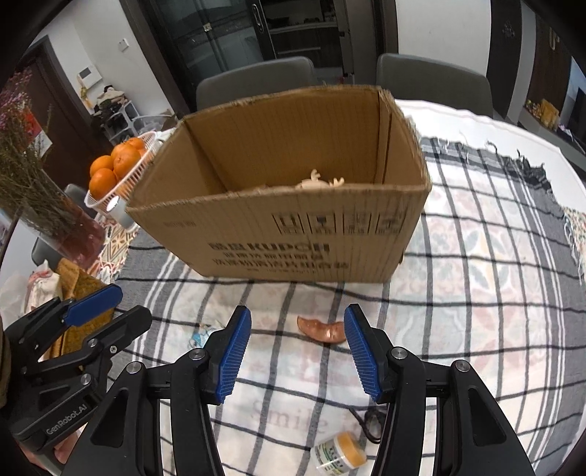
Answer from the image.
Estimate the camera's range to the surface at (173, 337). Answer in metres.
Roughly 0.245 metres
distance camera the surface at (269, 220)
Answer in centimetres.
Roughly 14.3 centimetres
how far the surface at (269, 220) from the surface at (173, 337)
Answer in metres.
Roughly 0.216 metres
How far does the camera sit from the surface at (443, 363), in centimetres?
Roughly 17.5 centimetres
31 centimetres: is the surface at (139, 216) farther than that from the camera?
No
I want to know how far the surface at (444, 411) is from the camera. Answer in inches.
Roughly 2.0 inches
